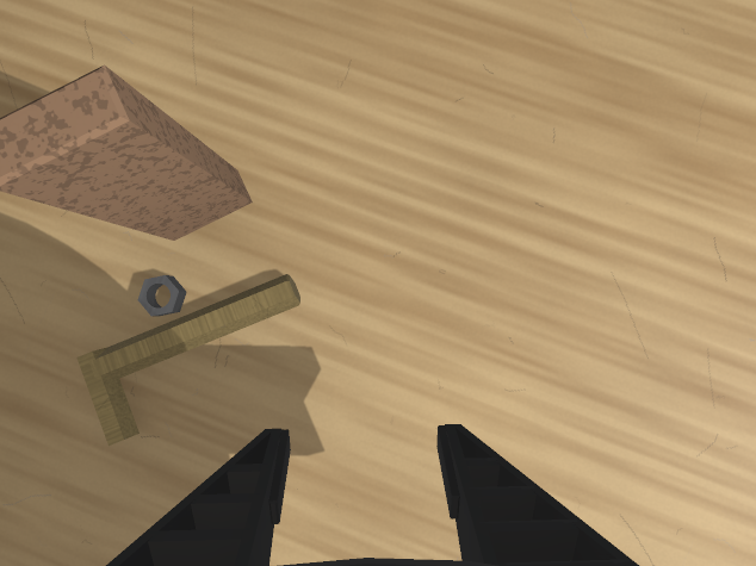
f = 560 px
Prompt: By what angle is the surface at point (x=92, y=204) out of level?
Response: 90°.

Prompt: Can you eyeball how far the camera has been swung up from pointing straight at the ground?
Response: 5°.

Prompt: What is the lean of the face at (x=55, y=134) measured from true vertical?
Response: 90°.

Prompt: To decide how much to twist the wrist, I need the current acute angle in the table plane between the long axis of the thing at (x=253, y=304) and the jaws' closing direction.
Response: 21°.

